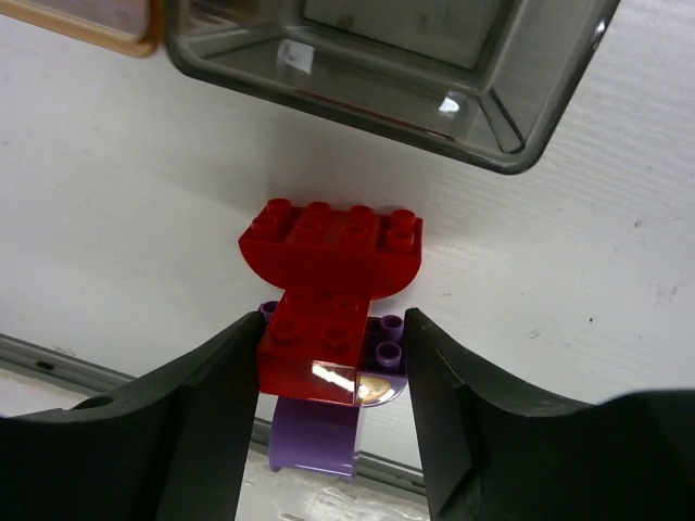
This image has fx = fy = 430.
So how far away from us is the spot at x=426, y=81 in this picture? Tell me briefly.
In camera coordinates, the spot at x=426, y=81 has a depth of 5.5 inches.
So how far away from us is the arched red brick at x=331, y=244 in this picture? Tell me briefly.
In camera coordinates, the arched red brick at x=331, y=244 has a depth of 5.6 inches.
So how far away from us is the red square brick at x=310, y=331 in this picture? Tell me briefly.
In camera coordinates, the red square brick at x=310, y=331 has a depth of 5.2 inches.
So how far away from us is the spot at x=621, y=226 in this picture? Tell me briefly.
In camera coordinates, the spot at x=621, y=226 has a depth of 6.1 inches.
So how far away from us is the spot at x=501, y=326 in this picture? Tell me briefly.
In camera coordinates, the spot at x=501, y=326 has a depth of 7.3 inches.
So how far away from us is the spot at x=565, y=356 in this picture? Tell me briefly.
In camera coordinates, the spot at x=565, y=356 has a depth of 7.5 inches.
